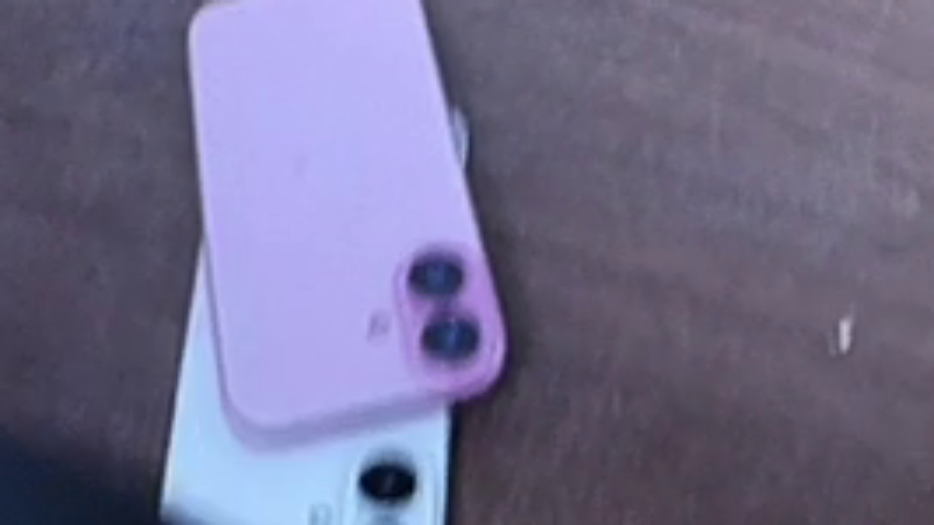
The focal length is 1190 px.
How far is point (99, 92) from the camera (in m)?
0.341
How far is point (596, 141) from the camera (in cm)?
33.0
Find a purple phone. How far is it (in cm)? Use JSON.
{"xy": [355, 306], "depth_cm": 29.1}
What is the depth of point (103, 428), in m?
0.294
